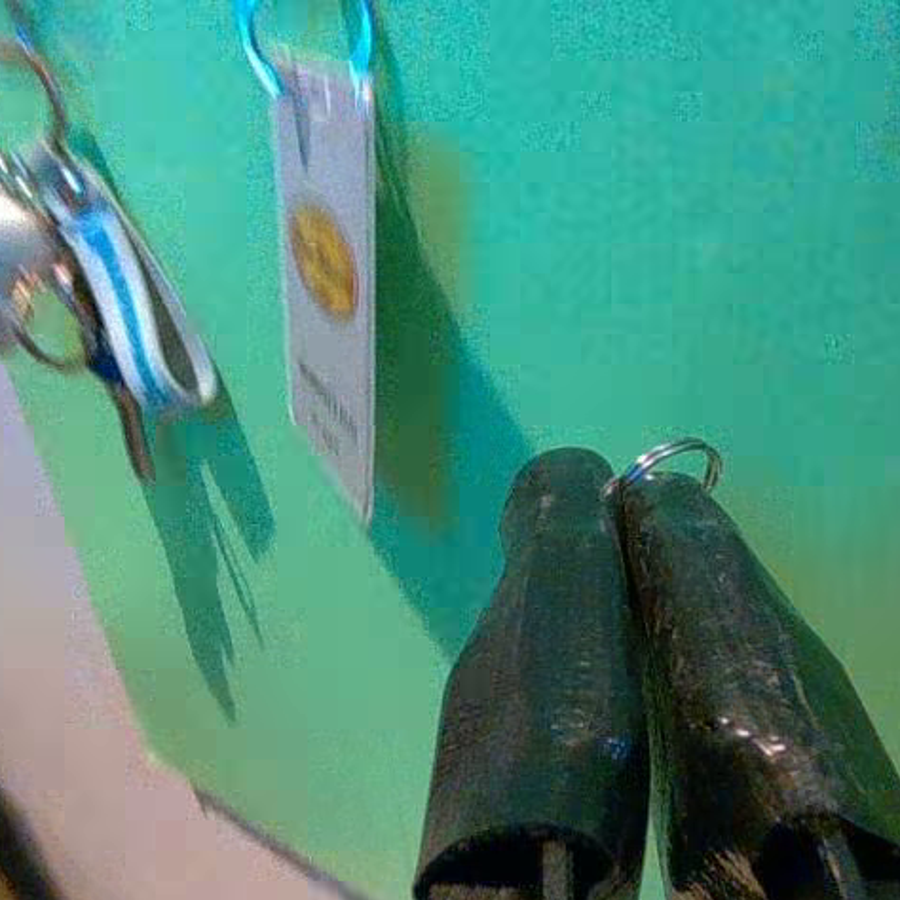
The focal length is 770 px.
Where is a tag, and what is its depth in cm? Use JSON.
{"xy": [325, 112], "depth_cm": 12.3}
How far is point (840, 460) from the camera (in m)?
0.11
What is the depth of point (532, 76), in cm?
11.4
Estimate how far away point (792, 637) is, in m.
0.07
